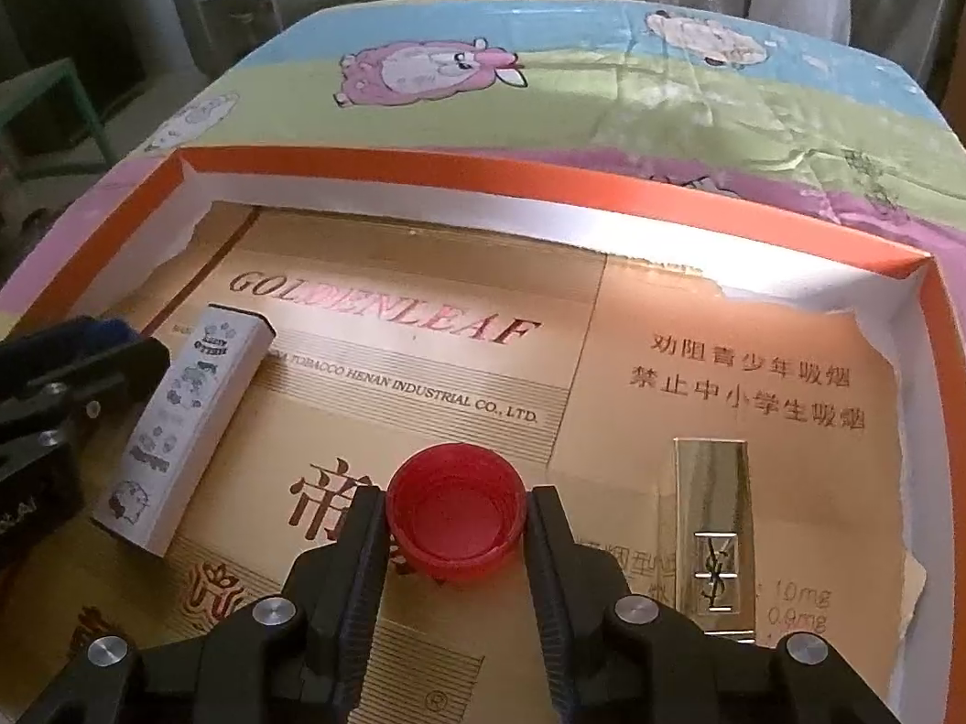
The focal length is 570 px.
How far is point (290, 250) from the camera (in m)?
0.208
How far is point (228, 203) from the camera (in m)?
0.238
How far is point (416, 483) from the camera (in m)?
0.121
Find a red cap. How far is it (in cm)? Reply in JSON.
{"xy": [458, 500], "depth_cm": 12.2}
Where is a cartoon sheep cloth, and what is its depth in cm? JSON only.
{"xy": [412, 70], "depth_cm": 31.2}
